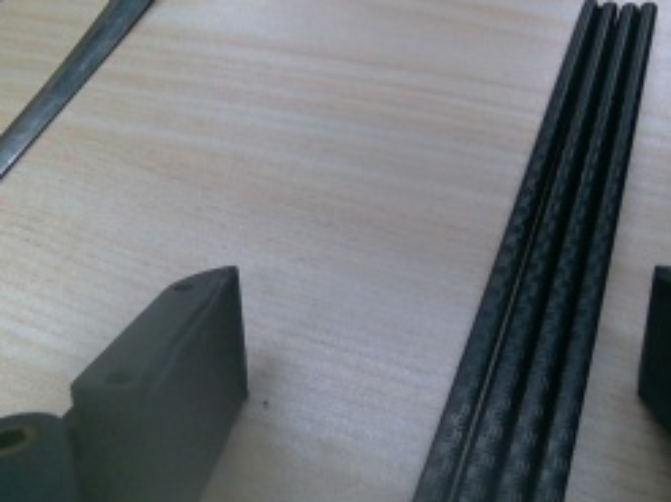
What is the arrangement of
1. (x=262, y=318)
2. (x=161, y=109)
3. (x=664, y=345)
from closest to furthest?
(x=664, y=345) < (x=262, y=318) < (x=161, y=109)

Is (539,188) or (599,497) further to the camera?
(539,188)

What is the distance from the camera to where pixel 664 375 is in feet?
0.264

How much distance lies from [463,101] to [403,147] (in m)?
0.020

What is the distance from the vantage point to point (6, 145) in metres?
0.143

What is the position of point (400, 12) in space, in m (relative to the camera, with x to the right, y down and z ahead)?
(0.018, -0.063, 0.156)

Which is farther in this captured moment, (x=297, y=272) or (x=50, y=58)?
(x=50, y=58)

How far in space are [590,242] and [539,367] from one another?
2.9 centimetres

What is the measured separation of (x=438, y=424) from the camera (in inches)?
3.90

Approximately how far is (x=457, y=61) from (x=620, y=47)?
0.040m

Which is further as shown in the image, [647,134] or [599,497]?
[647,134]

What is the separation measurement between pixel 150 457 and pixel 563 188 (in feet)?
0.313

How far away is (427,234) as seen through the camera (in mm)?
120

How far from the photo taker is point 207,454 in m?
0.080

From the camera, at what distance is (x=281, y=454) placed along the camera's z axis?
0.327 feet

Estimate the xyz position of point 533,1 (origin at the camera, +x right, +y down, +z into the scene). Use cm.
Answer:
(5.3, -6.7, 15.5)

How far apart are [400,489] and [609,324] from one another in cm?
4.9

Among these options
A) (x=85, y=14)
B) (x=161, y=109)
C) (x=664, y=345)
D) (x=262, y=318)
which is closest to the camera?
(x=664, y=345)

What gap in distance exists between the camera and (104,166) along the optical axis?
0.448ft

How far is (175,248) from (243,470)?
0.157ft

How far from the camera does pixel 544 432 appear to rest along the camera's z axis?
9.5cm

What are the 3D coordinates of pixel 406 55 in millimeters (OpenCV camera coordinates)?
(18, -49, 148)

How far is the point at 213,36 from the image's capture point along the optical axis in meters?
0.157
